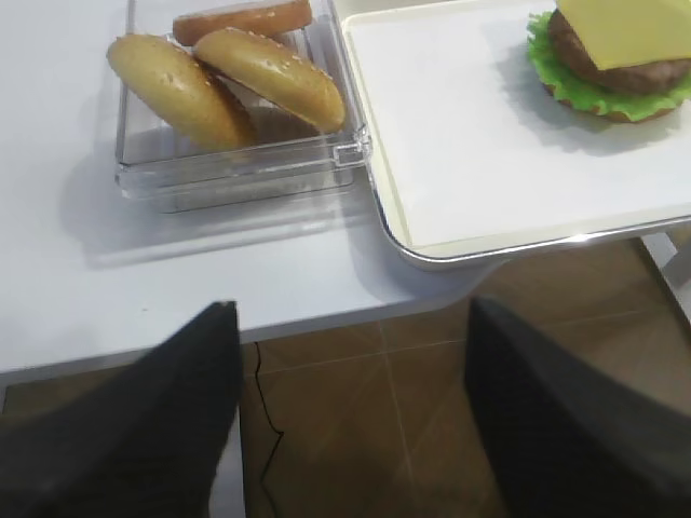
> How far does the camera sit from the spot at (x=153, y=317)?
About 28.1 cm.
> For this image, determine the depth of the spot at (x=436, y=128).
Around 34.9 cm.
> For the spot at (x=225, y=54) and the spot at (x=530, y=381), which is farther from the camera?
The spot at (x=225, y=54) is farther.
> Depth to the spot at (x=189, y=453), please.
Close to 9.0 cm.
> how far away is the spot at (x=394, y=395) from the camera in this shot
102.5 cm from the camera.
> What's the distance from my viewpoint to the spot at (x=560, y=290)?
Maybe 116.4 cm.
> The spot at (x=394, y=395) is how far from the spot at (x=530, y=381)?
Approximately 98.3 cm.
